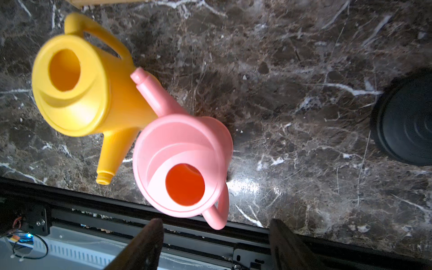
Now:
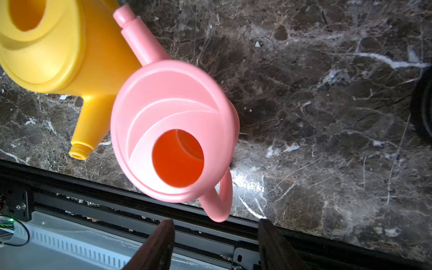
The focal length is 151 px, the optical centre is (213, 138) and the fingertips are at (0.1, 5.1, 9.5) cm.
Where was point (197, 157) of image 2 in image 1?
[199, 179]
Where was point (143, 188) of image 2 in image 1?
[160, 208]
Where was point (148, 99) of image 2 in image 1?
[162, 143]
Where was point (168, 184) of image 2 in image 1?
[178, 203]
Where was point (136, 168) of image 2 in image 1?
[153, 192]
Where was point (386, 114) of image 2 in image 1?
[352, 132]
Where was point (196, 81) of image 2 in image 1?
[197, 130]
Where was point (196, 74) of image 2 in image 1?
[197, 124]
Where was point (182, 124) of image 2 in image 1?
[187, 159]
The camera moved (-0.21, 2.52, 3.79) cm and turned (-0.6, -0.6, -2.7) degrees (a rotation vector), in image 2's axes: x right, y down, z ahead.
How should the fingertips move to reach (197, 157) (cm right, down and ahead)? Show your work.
In image 1: (199, 179)
Lens distortion: small, but non-square pixels can throw off triangulation
Depth ≈ 13.4 cm
Right of the camera ≈ -1.5 cm
Down from the camera ≈ 1.5 cm
From the fingertips = (right, down, depth) - fingertips = (-1.5, 1.5, 13.4) - (0.1, 5.1, 9.5) = (-1.6, -3.6, 3.9) cm
If I closed now, would that point be between the fingertips? no
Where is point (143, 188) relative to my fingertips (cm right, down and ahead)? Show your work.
In image 1: (160, 208)
Lens distortion: small
Without the rotation = (160, 208) rotated by (0.6, 0.6, 2.7) degrees = (159, 203)
Parallax in x = 159 - 143 = 16 px
Pixels from centre = 159 - 213 = -54 px
Depth = (focal length · move right - pixels from centre · move ahead) / parallax = (151 · (-0.21) - (-54) · 3.79) / 16 = (-31.71 - (-204.66)) / 16 = 172.95 / 16 = 10.8 cm
Right of the camera ≈ -5.0 cm
Down from the camera ≈ 3.3 cm
From the fingertips = (right, down, depth) - fingertips = (-5.0, 3.3, 10.8) - (0.1, 5.1, 9.5) = (-5.1, -1.8, 1.3) cm
If I closed now, would that point be between the fingertips? no
